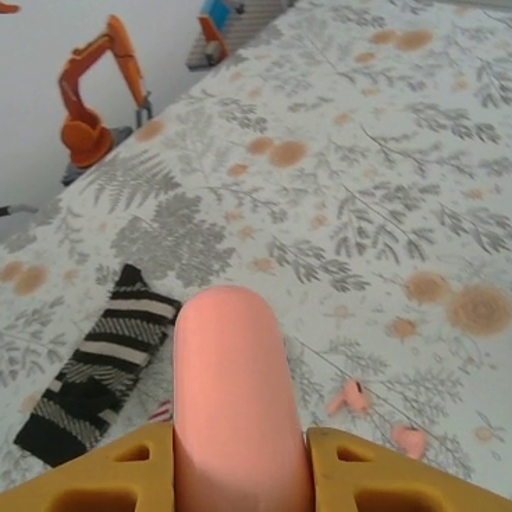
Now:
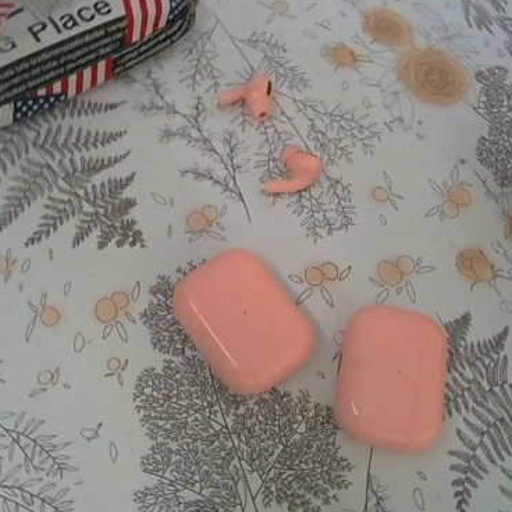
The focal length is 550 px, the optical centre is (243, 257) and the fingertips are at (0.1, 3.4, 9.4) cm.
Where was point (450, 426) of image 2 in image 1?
out of view
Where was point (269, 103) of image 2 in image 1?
[364, 397]
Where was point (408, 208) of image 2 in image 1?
out of view
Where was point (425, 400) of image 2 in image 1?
out of view
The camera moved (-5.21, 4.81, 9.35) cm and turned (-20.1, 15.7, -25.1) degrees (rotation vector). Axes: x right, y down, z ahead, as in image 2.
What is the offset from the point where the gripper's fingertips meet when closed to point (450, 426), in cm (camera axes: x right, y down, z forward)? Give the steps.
Match in image 1: out of view, so can't triangulate
Depth by eye ~ 23.8 cm
Right of the camera = (x - centre x) * depth / focal length = (450 - 243) * 23.8 / 550 = 9.0 cm
Down from the camera = (y - centre y) * depth / focal length = (426 - 257) * 23.8 / 550 = 7.3 cm
From the fingertips = (right, down, depth) - fingertips = (9.0, 7.3, 23.8) - (0.1, 3.4, 9.4) = (8.9, 3.9, 14.4) cm
Between the fingers? no
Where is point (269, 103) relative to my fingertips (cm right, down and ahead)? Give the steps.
Match in image 1: (364, 397)
Lens distortion: small
With the camera's turn undone = (364, 397) rotated by (20.1, -15.7, 25.1) degrees = (187, 209)
Disparity in y = 209 - 103 = 106 px
Pixels from centre = 209 - 257 = -48 px
Depth = (focal length * move down - pixels from centre * move ahead) / disparity = (550 * 4.81 - (-48) * 9.35) / 106 = (2645.5 - (-448.8)) / 106 = 3094.3 / 106 = 29.2 cm
Right of the camera = (x - centre x) * depth / focal length = (269 - 243) * 29.2 / 550 = 1.4 cm
Down from the camera = (y - centre y) * depth / focal length = (103 - 257) * 29.2 / 550 = -8.2 cm
From the fingertips = (right, down, depth) - fingertips = (1.4, -8.2, 29.2) - (0.1, 3.4, 9.4) = (1.3, -11.6, 19.8) cm
Between the fingers? no
